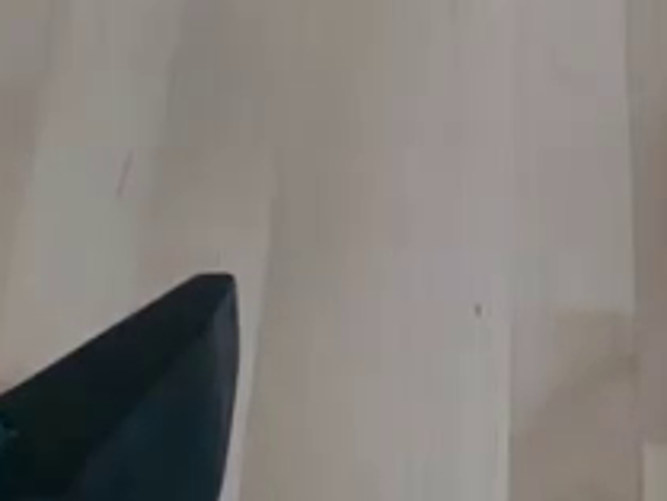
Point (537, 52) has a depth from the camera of forty-three centimetres.
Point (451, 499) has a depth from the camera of thirty-six centimetres.
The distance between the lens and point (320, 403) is thirty-seven centimetres.
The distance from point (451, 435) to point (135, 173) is sixteen centimetres.
